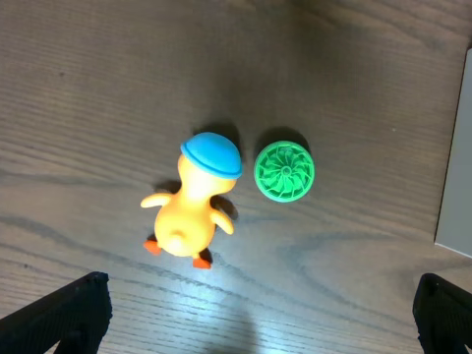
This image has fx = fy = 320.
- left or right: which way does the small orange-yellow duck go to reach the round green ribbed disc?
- Right
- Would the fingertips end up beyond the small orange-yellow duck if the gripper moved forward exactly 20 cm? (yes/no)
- Yes
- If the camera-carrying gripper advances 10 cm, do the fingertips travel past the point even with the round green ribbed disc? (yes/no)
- No
